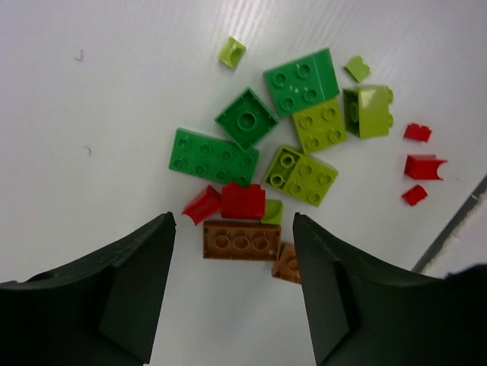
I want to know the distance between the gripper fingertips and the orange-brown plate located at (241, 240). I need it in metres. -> The gap is 0.103 m.
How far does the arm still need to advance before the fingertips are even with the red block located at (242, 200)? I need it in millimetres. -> 46 mm in the pointing direction.
